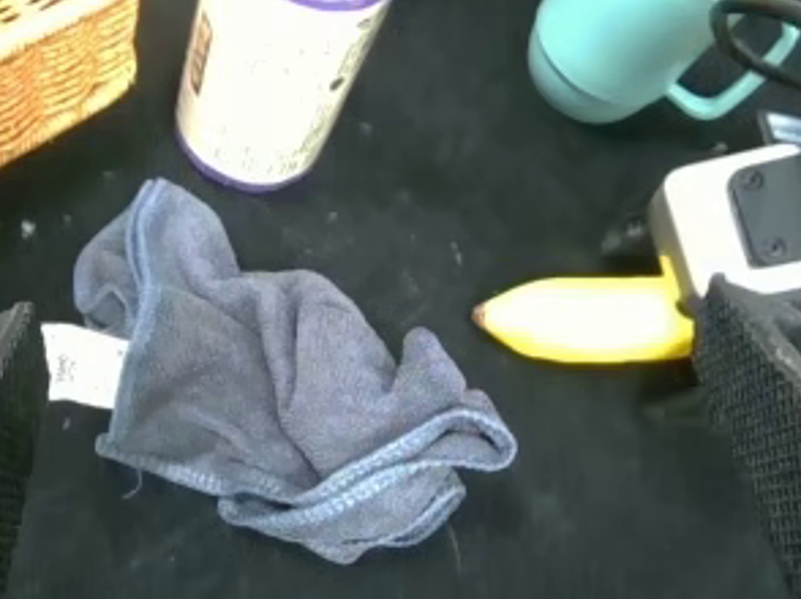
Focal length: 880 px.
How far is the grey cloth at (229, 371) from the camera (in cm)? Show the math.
Real span ≈ 15.6 cm
Edges: (75, 283), (460, 505)
Span in the image = √((460 - 75)² + (505 - 283)²) = 444 px
Distance = focal length × real span / span in the image = 880 × 15.6 / 444 = 30.9 cm
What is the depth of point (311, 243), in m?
0.364
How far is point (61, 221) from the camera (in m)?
0.342
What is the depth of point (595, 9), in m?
0.377
